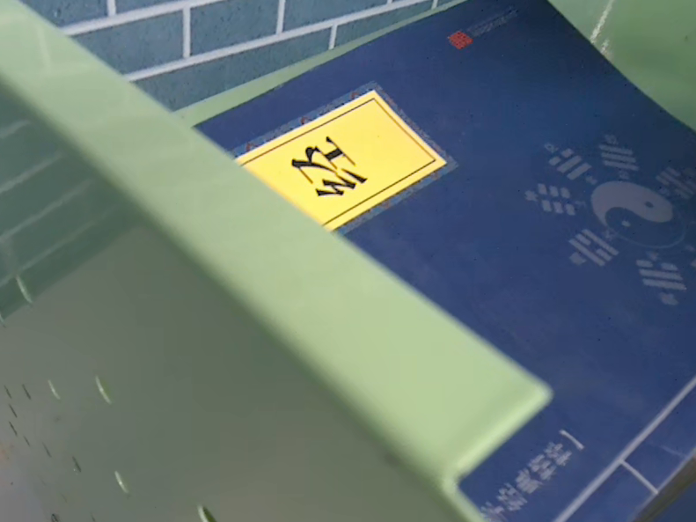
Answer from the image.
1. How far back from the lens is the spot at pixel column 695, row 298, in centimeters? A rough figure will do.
17 centimeters
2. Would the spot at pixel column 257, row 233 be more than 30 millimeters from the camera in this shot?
yes
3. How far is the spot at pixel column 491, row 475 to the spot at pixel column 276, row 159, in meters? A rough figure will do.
0.09 meters
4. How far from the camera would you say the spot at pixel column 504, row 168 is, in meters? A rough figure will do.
0.19 meters
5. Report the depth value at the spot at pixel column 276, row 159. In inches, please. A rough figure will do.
6 inches
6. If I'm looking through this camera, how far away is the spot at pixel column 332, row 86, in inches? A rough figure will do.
7 inches
